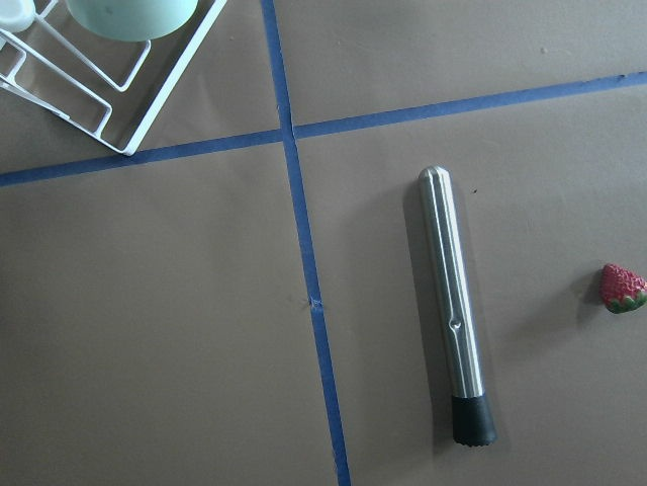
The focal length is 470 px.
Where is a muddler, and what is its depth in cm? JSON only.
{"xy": [455, 315], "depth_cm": 34.8}
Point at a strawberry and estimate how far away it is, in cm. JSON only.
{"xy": [623, 289], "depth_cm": 34.1}
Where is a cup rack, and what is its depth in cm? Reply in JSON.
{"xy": [101, 90], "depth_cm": 35.8}
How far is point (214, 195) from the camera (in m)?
0.363
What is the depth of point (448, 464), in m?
0.366
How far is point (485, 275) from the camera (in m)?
0.366
